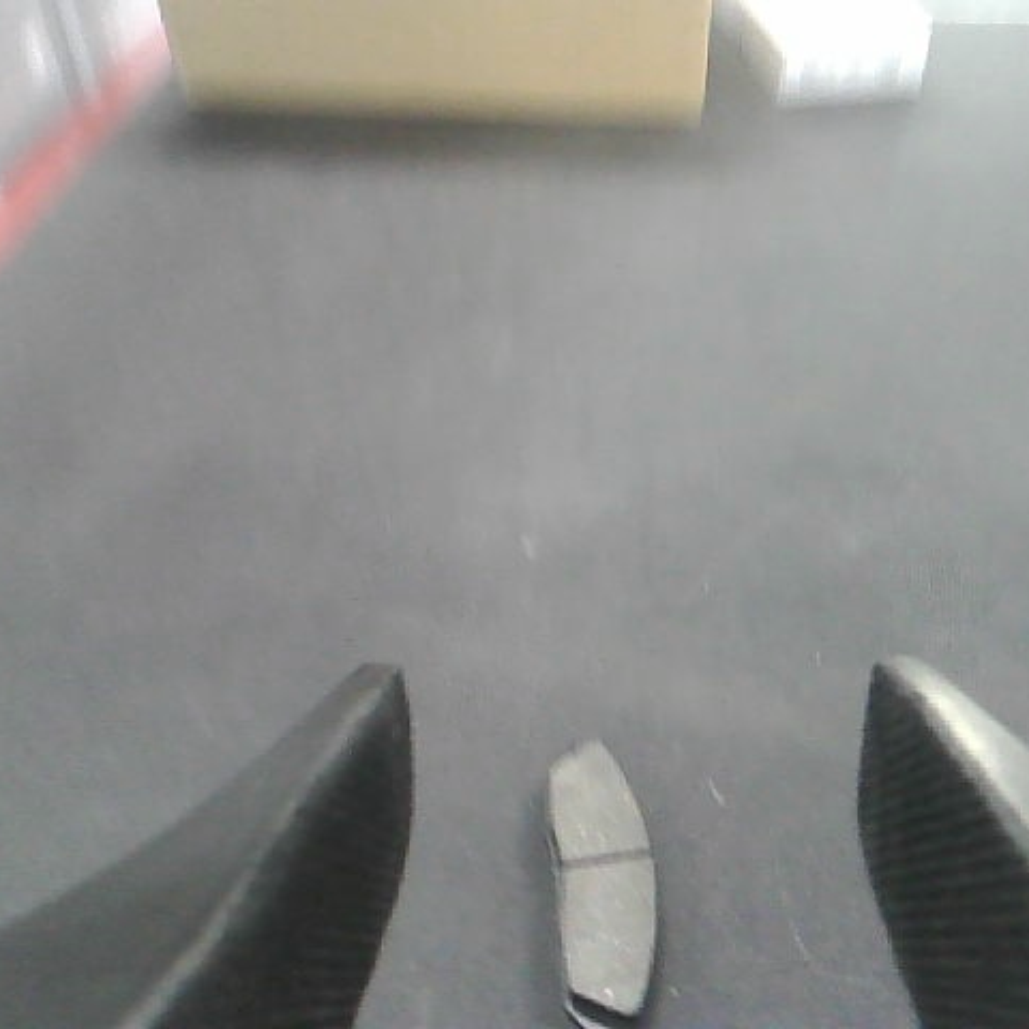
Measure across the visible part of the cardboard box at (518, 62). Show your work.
True span ≈ 44.9 cm
Edge pixels: (179, 62), (706, 62)
Span in the image = 706 − 179 = 527 px
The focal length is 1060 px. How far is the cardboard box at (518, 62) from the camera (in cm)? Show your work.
Depth = focal length × true span / span in the image = 1060 × 44.9 / 527 = 90.3 cm
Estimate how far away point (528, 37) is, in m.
0.890
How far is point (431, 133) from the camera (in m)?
0.907
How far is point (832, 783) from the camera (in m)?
0.411
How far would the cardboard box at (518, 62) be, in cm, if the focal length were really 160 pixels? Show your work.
Depth = focal length × true span / span in the image = 160 × 44.9 / 527 = 13.6 cm
